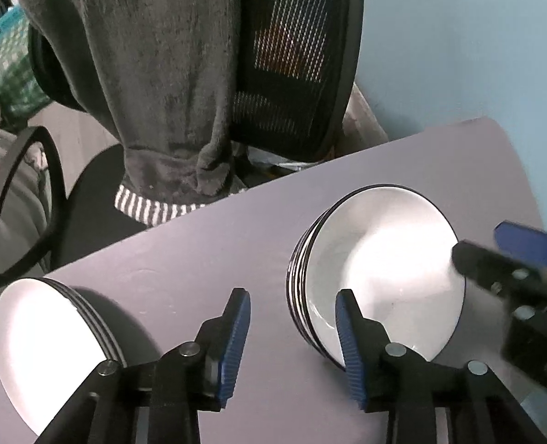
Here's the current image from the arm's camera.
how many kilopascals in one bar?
One bar is 100 kilopascals.
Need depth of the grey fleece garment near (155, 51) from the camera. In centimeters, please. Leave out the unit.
24.4
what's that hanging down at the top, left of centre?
It's a piece of dark grey cloth, likely a garment, with a striped edge at the bottom.
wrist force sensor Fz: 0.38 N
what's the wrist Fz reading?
0.38 N
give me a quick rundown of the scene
Two stacks of white dishes with dark rims sit on a grey-lilac table, one near the middle-right and one cut off at the lower left. Behind the table are dark chairs, one with grey cloth over it. Black gripper fingers reach in from the bottom, and part of a black and blue mechanism shows at the right edge.
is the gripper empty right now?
Yes, nothing is held between the black fingers.
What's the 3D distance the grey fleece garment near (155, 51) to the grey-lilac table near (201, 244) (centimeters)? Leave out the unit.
21.6
